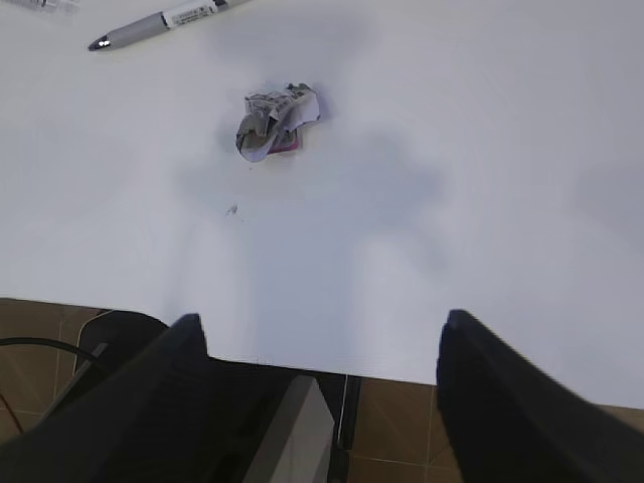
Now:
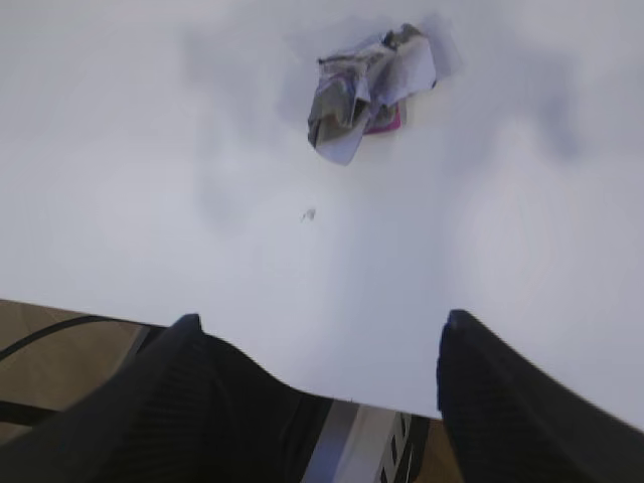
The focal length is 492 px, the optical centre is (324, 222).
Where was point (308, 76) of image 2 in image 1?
[238, 116]
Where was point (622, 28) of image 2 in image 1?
[426, 95]
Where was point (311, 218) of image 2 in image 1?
[234, 213]
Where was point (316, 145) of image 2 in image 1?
[241, 150]
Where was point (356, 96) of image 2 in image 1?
[269, 115]
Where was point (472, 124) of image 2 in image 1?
[344, 149]
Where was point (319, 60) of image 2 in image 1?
[245, 98]
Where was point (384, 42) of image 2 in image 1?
[287, 88]
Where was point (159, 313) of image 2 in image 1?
[99, 298]
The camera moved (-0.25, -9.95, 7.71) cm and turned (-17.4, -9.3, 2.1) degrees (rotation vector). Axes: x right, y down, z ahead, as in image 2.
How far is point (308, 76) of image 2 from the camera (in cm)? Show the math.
In image 1: (238, 116)
Lens distortion: small
Without the rotation = (238, 116) rotated by (17.4, 9.3, -2.1) degrees = (307, -52)
Disparity in y = -52 - 76 = -128 px
Pixels from centre = -52 - 222 = -274 px
Depth = (focal length · move down - pixels from centre · move ahead) / disparity = (492 · (-9.95) - (-274) · 7.71) / (-128) = (-4895.4 - (-2112.54)) / (-128) = -2782.86 / (-128) = 21.7 cm
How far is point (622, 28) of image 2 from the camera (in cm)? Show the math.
In image 1: (426, 95)
Lens distortion: small
Without the rotation = (426, 95) rotated by (17.4, 9.3, -2.1) degrees = (527, -103)
Disparity in y = -103 - 28 = -131 px
Pixels from centre = -103 - 222 = -325 px
Depth = (focal length · move down - pixels from centre · move ahead) / disparity = (492 · (-9.95) - (-325) · 7.71) / (-131) = (-4895.4 - (-2505.75)) / (-131) = -2389.65 / (-131) = 18.2 cm
